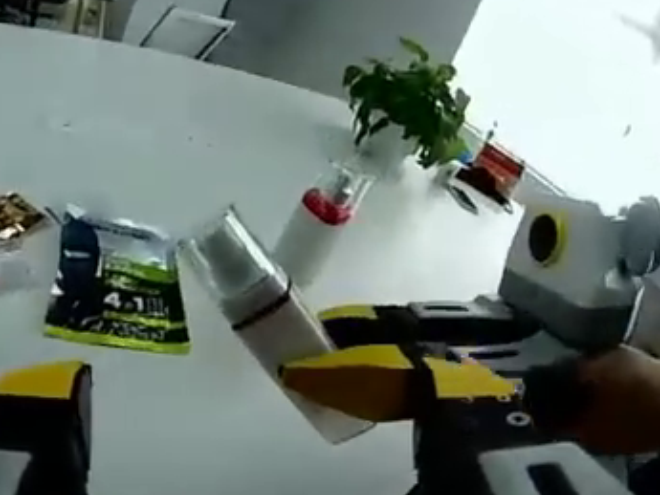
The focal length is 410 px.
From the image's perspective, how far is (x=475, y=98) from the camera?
2393mm

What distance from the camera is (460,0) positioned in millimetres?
2254

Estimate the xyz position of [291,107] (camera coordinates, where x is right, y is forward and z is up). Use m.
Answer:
(-0.106, 1.130, 0.407)

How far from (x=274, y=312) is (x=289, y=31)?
342.1cm

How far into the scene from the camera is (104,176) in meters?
0.424

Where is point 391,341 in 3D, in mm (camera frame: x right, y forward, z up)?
(32, 200, -48)

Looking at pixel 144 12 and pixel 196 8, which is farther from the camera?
pixel 196 8

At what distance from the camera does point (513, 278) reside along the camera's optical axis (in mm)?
211

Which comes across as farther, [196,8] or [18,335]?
[196,8]

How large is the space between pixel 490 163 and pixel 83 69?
153.0 cm

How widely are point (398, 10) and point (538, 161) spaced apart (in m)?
1.424

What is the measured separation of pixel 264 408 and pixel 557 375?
0.732 feet

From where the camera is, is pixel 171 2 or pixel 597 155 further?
pixel 171 2

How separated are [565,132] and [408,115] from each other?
1.683 m

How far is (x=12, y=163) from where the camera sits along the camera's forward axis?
34.4 centimetres

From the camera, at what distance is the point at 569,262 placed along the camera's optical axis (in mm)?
169

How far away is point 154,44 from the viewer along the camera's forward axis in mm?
1099

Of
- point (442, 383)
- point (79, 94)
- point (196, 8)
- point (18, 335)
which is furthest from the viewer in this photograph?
point (196, 8)

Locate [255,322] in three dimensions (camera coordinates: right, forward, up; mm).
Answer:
(-28, 153, -29)

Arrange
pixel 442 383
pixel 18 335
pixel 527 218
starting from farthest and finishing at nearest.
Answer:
pixel 18 335, pixel 527 218, pixel 442 383

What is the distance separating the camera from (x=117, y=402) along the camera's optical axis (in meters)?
0.238

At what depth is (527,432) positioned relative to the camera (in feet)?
0.257

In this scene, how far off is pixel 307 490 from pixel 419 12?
2.880 meters
